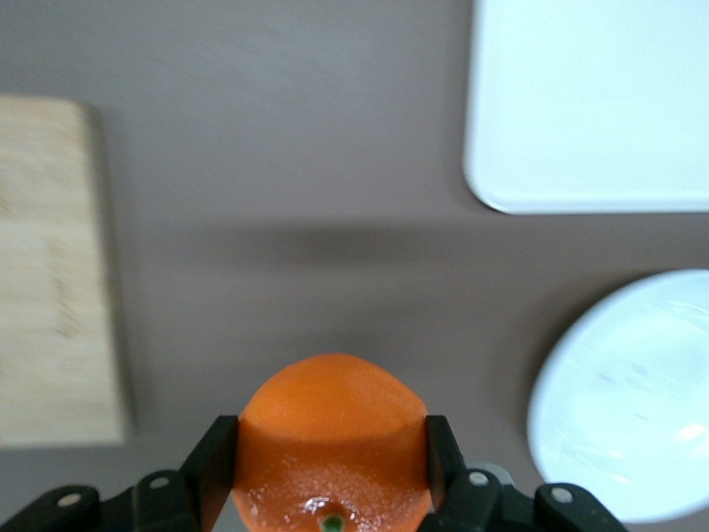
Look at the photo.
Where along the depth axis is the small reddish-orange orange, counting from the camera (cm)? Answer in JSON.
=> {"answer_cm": 13.7}
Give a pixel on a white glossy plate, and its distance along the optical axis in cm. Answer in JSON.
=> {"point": [632, 399], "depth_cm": 36.4}
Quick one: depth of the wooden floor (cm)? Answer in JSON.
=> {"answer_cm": null}
